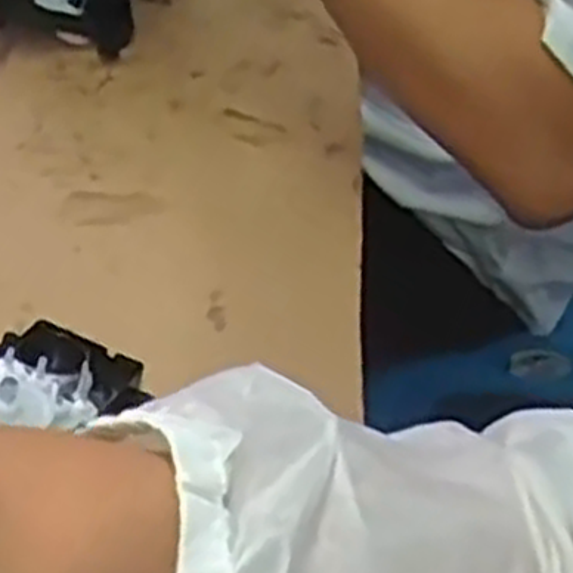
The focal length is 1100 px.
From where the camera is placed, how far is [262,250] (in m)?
0.64

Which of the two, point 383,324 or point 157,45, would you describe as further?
point 383,324

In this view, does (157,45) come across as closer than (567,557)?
No

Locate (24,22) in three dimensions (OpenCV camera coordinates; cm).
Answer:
(-17.1, -17.2, 70.7)

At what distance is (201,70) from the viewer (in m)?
0.72

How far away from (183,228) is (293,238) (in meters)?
0.07

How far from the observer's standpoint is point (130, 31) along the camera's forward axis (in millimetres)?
732

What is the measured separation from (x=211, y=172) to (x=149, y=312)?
113 millimetres

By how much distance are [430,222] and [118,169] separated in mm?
278

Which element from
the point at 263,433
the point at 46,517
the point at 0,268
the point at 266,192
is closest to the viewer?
the point at 46,517

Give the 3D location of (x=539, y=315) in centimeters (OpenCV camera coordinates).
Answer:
(20.1, 2.2, 87.8)

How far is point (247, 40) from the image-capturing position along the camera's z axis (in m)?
0.74

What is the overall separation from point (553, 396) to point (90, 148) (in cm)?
52.2

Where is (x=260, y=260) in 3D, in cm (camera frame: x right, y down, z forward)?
(-1.5, -1.5, 63.4)

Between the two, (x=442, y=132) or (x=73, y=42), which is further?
(x=73, y=42)

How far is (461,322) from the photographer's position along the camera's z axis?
949 mm

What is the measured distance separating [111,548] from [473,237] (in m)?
0.60

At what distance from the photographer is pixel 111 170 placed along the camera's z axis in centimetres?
64.6

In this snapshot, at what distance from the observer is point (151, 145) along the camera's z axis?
25.95 inches

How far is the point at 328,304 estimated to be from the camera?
644 mm

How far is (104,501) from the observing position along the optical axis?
0.826ft

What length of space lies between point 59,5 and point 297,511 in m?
0.51

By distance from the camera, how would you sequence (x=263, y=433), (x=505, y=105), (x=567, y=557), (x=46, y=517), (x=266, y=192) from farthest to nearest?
(x=266, y=192)
(x=505, y=105)
(x=567, y=557)
(x=263, y=433)
(x=46, y=517)
